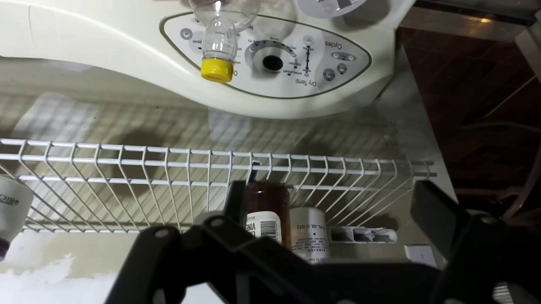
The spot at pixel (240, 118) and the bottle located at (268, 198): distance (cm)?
Roughly 45.0 centimetres.
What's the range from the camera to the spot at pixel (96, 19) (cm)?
Roughly 44.2 centimetres.
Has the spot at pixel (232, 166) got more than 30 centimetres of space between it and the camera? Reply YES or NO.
YES.
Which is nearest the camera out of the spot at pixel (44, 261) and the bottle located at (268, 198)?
The bottle located at (268, 198).
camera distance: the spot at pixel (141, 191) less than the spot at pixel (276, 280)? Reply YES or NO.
NO.
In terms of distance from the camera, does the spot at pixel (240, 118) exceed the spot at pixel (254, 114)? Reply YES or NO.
YES.
